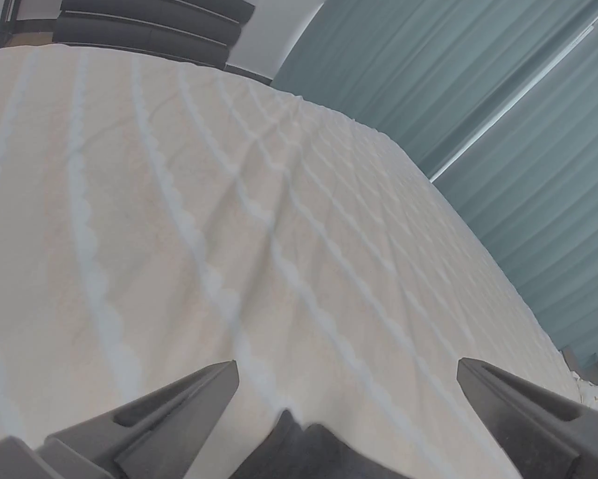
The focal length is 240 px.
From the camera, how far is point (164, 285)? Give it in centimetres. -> ~15.6 cm
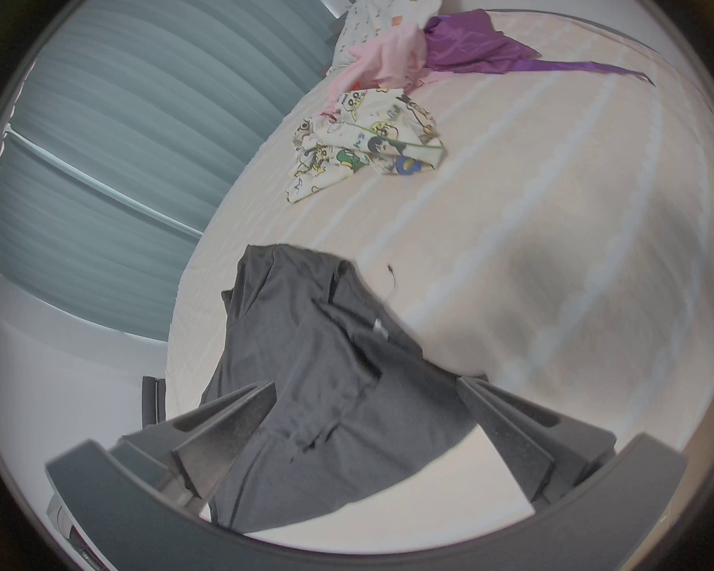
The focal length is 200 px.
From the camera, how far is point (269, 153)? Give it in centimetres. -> ~64.2 cm
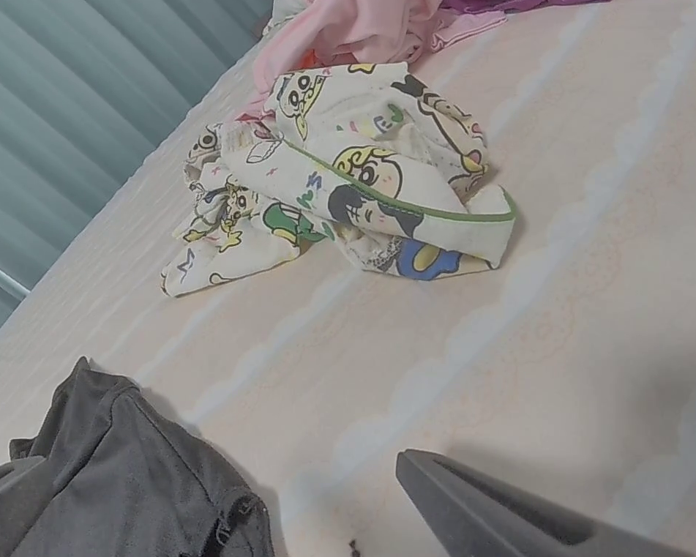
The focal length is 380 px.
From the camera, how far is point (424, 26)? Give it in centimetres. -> ~29.8 cm
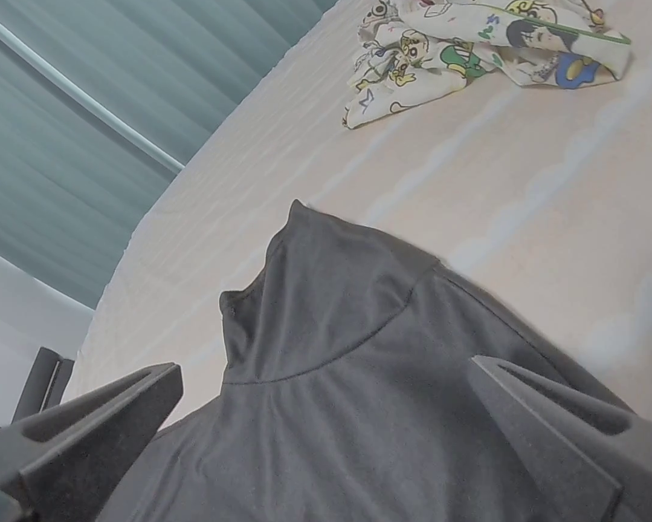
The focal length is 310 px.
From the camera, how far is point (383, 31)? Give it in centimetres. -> ~25.8 cm
